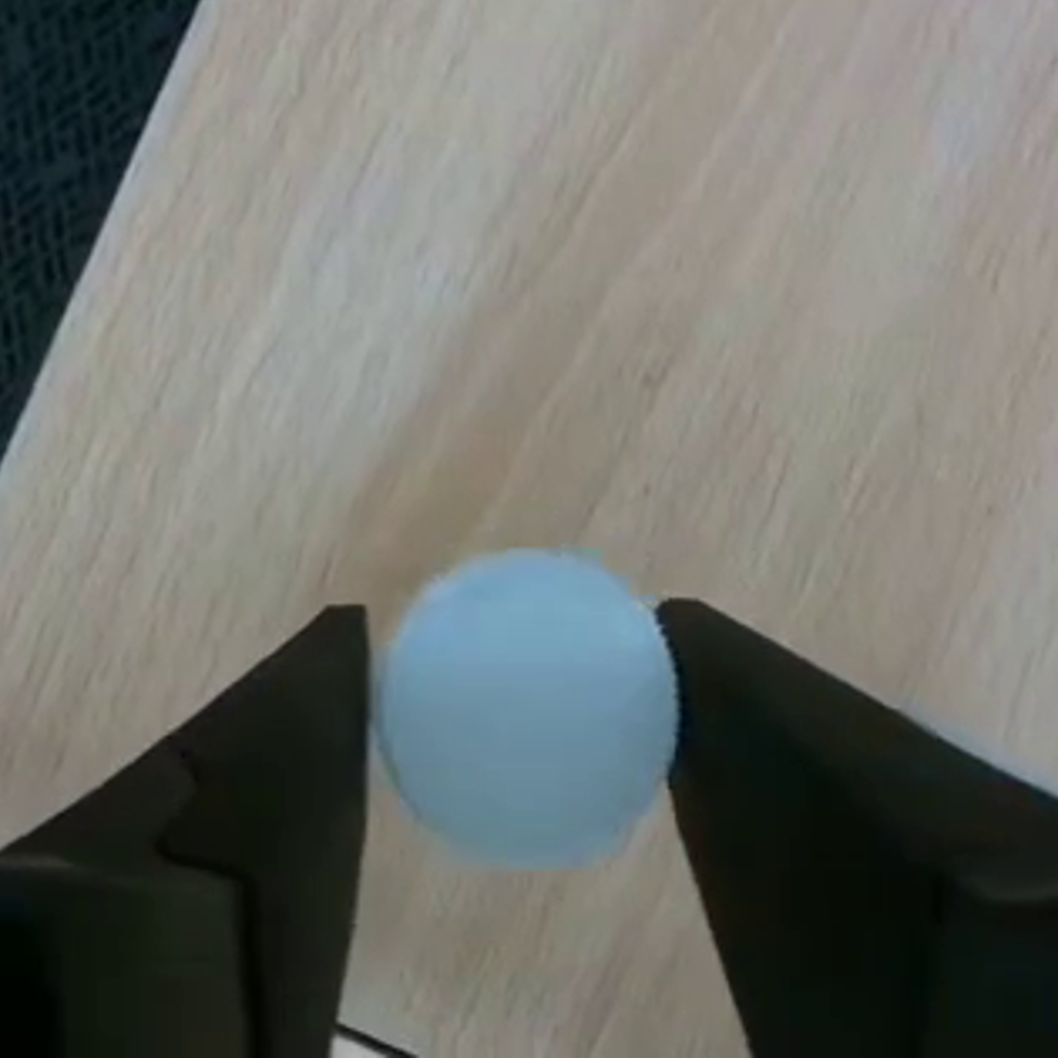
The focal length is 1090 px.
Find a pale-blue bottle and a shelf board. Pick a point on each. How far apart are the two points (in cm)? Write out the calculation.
Pale-blue bottle: pixel (532, 703), depth ≈ 8.8 cm
Shelf board: pixel (804, 253), depth ≈ 15.3 cm
Difference in the image plane ≈ 6.7 cm
Depth difference = 15.3 - 8.8 = 6.5 cm
Distance = √(difference in the image plane² + depth difference²) = √(6.7² + 6.5²) = 9.3 cm
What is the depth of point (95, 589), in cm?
15.3
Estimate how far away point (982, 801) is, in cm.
6.5
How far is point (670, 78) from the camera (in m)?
0.153
